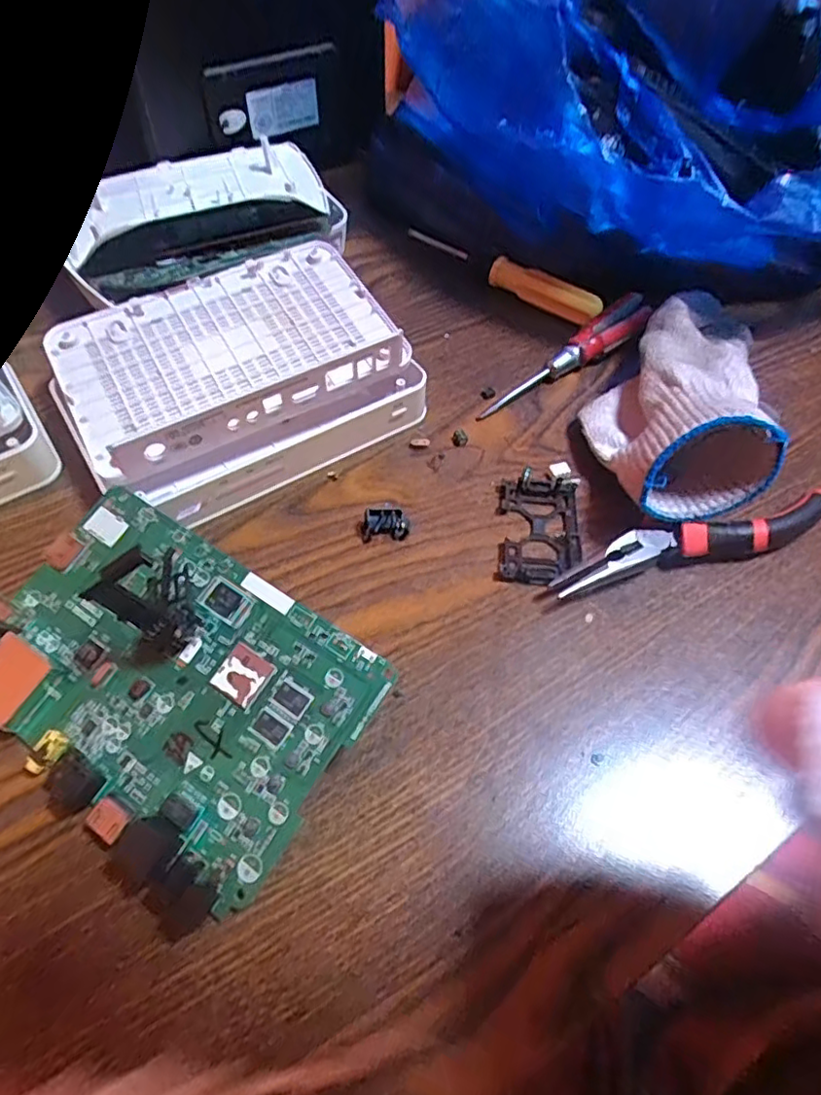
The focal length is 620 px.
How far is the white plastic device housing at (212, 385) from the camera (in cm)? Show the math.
Edge pixels: (78, 449), (383, 308)
Real size across the view ≈ 18.7 cm
Size in pixels = √((383 − 78)² + (449 − 308)²) = 336 px
Distance = focal length × real size / size in pixels = 620 × 18.7 / 336 = 34.5 cm
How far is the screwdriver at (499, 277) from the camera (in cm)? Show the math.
Edge pixels: (407, 233), (599, 314)
Real size across the view ≈ 14.8 cm
Size in pixels = √((599 − 407)² + (314 − 233)²) = 208 px
Distance = focal length × real size / size in pixels = 620 × 14.8 / 208 = 44.1 cm
